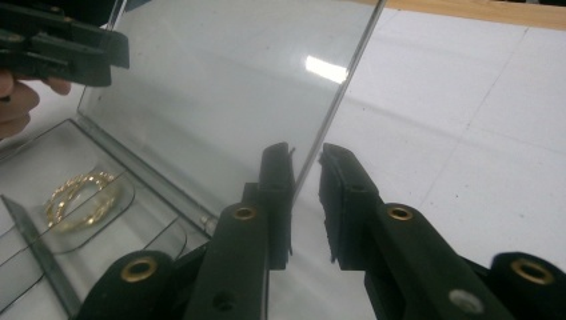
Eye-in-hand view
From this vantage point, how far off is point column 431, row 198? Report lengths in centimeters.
16.3 centimeters
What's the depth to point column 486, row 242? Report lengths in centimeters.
14.3 centimeters
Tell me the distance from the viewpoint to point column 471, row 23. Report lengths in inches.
11.1 inches
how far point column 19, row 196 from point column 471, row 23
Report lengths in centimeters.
40.7 centimeters
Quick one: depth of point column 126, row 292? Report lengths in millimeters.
49 millimeters
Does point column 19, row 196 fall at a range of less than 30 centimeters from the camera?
yep
